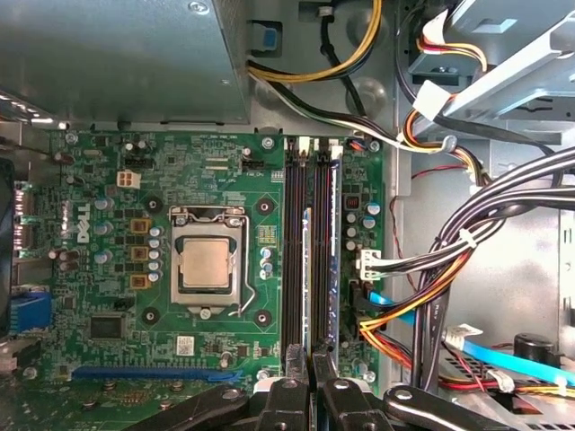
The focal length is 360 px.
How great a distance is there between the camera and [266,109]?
256 mm

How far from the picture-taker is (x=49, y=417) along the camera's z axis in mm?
181

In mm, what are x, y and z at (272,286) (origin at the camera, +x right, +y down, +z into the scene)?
(-9, 45, 243)

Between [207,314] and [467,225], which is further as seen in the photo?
[207,314]

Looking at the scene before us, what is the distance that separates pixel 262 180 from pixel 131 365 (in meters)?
0.154

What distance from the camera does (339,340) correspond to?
0.241 metres

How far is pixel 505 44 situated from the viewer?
0.207 meters

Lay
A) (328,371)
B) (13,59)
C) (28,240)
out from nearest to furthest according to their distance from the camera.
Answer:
1. (328,371)
2. (13,59)
3. (28,240)

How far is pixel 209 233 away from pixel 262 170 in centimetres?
5.6

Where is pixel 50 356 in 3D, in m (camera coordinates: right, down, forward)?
(-0.160, 0.092, 0.238)

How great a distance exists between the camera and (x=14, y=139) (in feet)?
0.688

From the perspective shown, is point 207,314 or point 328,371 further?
point 207,314

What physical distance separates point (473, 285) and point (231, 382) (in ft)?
0.621

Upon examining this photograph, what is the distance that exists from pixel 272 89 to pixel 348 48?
0.071 meters

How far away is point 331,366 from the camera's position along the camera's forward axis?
4.90 inches

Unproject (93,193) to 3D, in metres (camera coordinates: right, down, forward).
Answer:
(-0.131, -0.018, 0.241)

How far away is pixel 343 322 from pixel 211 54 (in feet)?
0.598

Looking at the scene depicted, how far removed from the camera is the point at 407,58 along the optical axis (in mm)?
250

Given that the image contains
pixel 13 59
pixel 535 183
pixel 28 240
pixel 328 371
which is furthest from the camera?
pixel 28 240

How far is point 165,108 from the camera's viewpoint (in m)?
0.220

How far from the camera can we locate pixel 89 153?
0.783ft

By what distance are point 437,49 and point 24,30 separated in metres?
0.189

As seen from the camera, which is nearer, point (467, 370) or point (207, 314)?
point (467, 370)
